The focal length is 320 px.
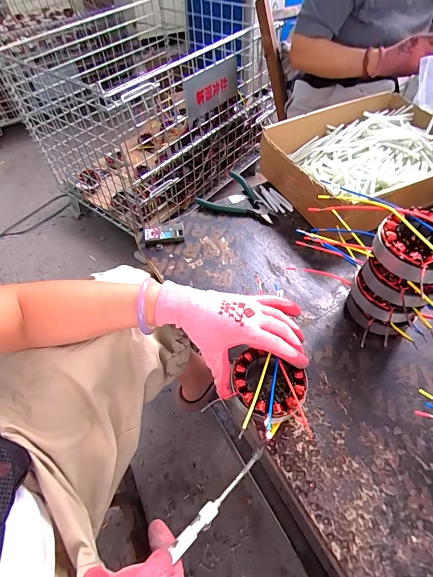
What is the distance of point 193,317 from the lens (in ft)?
1.179

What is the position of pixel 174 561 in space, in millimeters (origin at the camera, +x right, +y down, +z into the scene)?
(-35, 228, 267)

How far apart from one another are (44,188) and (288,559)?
1.715 metres

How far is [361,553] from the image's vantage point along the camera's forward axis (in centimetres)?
30.4

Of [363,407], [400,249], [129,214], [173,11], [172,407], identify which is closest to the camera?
[400,249]

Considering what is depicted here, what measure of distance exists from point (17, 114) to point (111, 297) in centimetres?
185.6

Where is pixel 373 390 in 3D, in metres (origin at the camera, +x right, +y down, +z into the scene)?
(0.193, 0.126, 0.394)

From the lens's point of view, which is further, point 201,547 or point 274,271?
point 201,547

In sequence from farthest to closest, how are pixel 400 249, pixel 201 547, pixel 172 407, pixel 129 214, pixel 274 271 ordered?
pixel 129 214 → pixel 172 407 → pixel 201 547 → pixel 274 271 → pixel 400 249

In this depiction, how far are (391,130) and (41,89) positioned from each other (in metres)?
1.087

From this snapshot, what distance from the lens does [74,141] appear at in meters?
1.203

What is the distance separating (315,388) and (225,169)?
3.630 feet

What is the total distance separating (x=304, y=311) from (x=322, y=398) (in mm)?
123

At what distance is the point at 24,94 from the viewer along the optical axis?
1.113 metres

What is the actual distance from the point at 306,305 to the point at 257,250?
128 millimetres

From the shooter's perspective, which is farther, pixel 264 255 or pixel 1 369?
pixel 264 255

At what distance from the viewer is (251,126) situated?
1.280m

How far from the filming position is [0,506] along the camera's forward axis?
1.071ft

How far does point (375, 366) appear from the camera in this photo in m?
0.411

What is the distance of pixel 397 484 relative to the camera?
0.337 meters

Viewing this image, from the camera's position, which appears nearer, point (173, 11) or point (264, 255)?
point (264, 255)

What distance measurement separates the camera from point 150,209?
1195 mm

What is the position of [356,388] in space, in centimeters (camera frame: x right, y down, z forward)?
(17.4, 12.5, 39.7)
